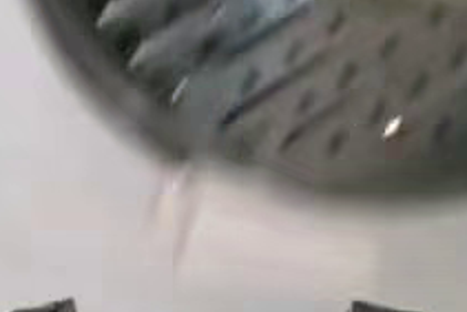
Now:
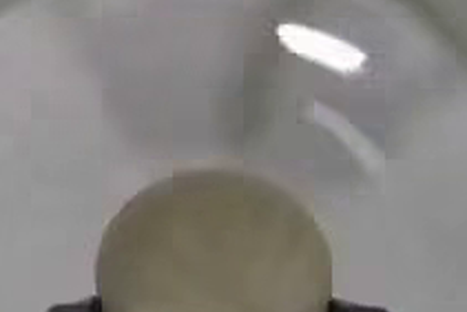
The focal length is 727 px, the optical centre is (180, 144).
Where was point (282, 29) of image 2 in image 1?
out of view
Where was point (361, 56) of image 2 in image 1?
out of view
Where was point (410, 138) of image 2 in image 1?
out of view
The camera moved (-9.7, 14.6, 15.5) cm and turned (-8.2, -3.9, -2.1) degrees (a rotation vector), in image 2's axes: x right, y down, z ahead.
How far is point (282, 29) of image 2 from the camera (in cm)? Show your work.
Match in image 1: out of view, so can't triangulate
Depth ~ 31.6 cm
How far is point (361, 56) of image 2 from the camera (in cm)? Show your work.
Match in image 1: out of view, so can't triangulate
Depth ~ 31.9 cm
